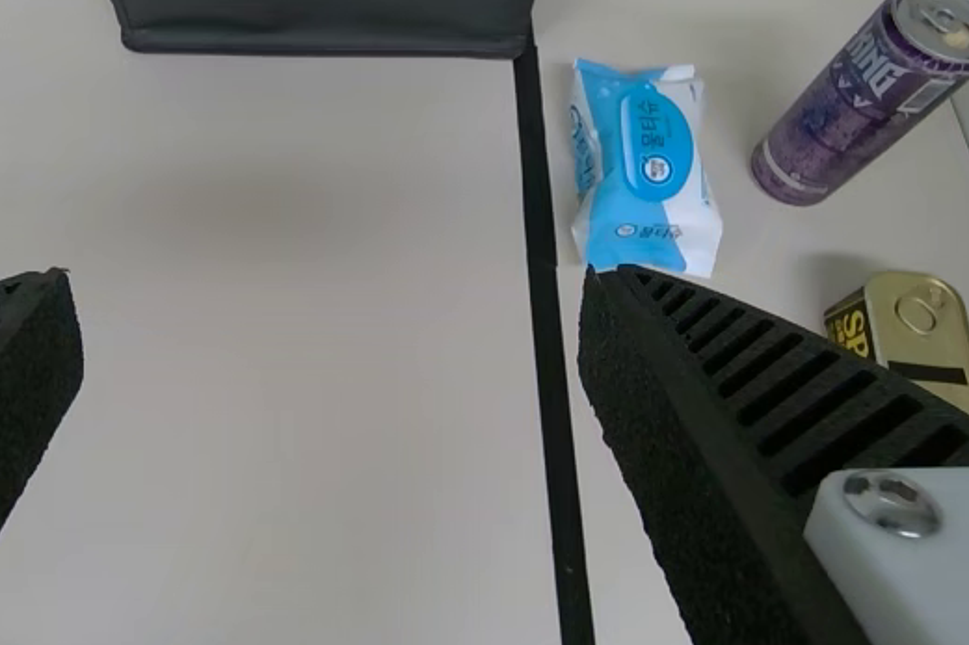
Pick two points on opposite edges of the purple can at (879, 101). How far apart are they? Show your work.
Real size ≈ 5.9 cm
Edges: (837, 52), (906, 133)
Size in pixels = √((906 - 837)² + (133 - 52)²) = 106 px
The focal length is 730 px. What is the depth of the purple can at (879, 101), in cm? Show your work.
Depth = focal length × real size / size in pixels = 730 × 5.9 / 106 = 40.6 cm
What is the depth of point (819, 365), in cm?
8.3
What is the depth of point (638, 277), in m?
0.107
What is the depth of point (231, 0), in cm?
50.1
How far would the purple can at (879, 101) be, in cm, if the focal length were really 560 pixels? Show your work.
Depth = focal length × real size / size in pixels = 560 × 5.9 / 106 = 31.2 cm
